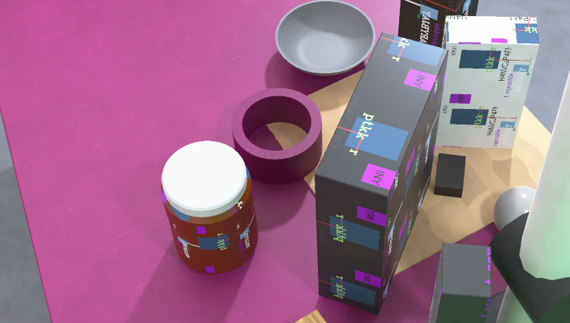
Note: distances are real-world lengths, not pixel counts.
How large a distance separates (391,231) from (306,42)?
0.377 metres

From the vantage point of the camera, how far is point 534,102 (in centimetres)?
226.2

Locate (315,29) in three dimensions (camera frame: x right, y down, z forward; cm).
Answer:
(3.8, -16.3, 115.1)

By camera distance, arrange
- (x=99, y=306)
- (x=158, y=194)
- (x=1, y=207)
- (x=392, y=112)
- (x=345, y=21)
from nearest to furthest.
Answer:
(x=392, y=112), (x=99, y=306), (x=158, y=194), (x=345, y=21), (x=1, y=207)

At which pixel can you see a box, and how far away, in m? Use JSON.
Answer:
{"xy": [485, 79], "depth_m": 0.947}

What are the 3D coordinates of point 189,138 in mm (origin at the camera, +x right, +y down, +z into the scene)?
(-110, -26, 1072)

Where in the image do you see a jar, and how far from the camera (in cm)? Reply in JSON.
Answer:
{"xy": [210, 206], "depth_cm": 86.8}

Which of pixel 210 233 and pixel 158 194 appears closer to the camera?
pixel 210 233

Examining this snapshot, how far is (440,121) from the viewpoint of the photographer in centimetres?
100.8

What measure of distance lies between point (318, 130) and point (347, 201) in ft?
0.772

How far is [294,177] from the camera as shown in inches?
40.21

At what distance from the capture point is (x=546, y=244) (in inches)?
27.73

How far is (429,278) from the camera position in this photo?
3.129 feet

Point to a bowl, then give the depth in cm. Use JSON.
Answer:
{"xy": [325, 37], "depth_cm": 114.5}

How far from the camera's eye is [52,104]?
1.111 meters

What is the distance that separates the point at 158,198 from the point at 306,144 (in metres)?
0.176

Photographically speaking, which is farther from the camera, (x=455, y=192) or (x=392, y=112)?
(x=455, y=192)

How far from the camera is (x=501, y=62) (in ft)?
3.033

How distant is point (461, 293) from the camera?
729 mm

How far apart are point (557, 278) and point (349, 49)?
1.565ft
